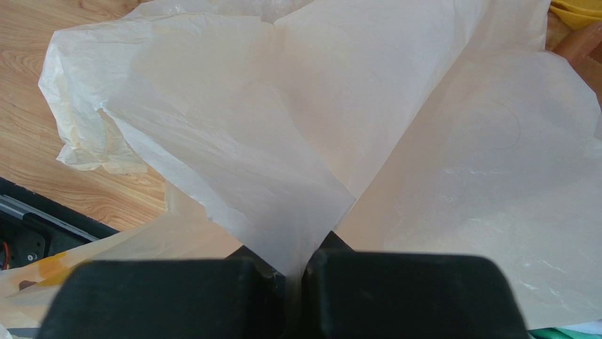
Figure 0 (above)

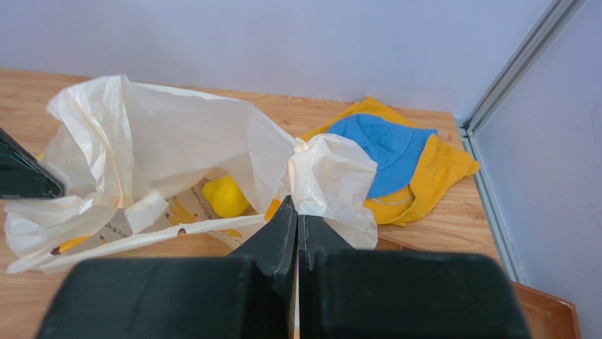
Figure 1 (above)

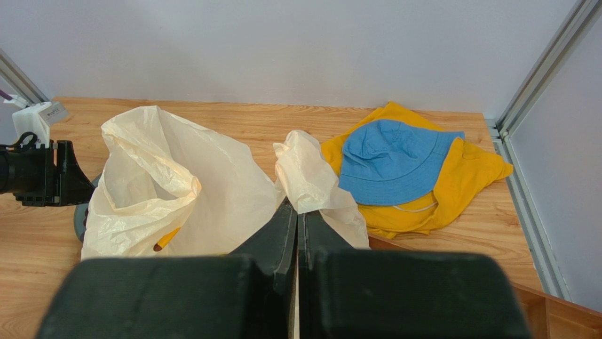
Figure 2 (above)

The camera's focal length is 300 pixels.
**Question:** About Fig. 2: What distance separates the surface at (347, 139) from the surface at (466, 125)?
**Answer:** 27.7 cm

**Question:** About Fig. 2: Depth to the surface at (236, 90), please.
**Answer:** 73.1 cm

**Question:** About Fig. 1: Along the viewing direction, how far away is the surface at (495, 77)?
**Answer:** 64.7 cm

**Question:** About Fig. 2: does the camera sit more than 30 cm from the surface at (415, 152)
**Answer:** yes

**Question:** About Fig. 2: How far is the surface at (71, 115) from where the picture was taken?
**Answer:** 77.2 cm

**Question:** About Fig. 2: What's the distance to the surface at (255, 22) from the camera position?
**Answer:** 58.7 cm

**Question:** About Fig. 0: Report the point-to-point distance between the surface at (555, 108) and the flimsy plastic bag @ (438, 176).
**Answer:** 10.4 cm

